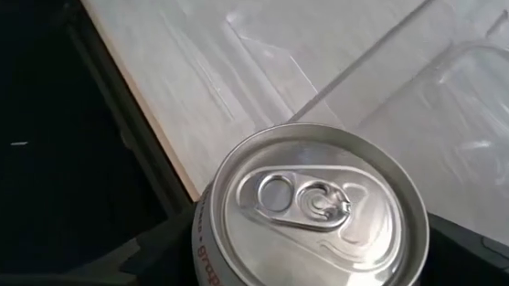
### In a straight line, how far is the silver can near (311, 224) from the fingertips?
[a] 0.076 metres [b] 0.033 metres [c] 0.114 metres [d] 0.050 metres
b

